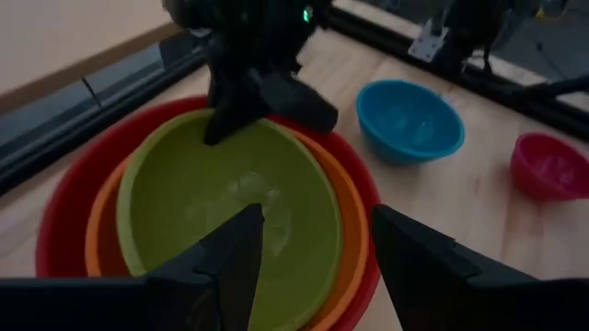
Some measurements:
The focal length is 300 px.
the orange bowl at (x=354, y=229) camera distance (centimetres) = 26
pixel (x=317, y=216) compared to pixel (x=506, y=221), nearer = pixel (x=317, y=216)
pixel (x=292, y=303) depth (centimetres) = 23
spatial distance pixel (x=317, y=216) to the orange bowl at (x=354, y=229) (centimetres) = 4
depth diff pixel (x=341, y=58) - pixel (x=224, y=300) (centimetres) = 53
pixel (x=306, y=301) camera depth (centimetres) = 23
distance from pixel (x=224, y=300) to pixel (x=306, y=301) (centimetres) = 18
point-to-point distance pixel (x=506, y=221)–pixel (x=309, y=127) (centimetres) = 36
